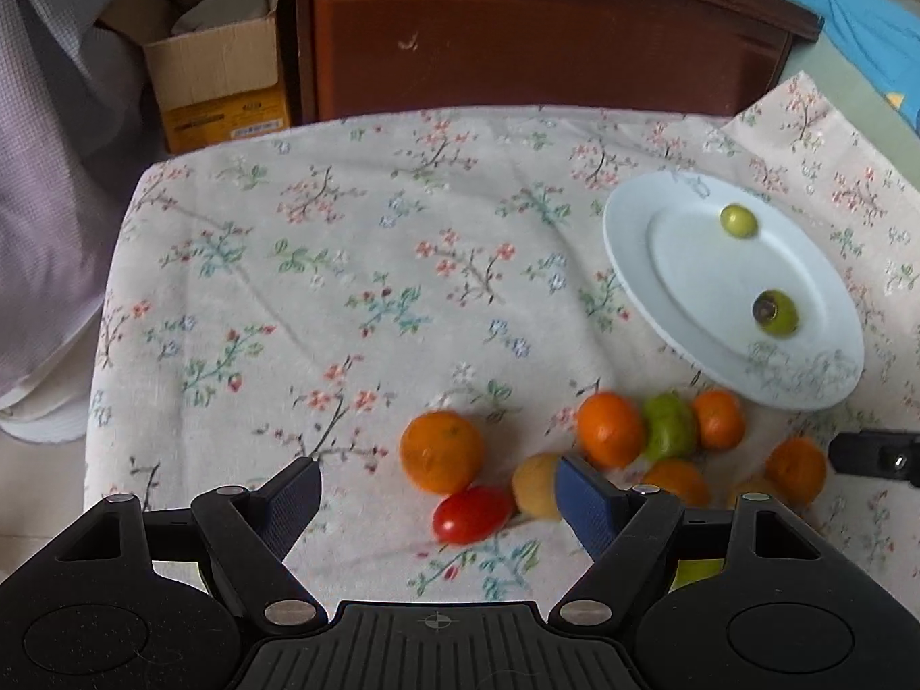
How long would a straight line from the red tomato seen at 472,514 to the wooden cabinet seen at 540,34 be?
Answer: 32.4 cm
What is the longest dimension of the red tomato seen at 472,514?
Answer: 3.3 cm
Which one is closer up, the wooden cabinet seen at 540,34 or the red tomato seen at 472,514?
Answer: the red tomato
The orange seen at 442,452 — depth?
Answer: 18.0 cm
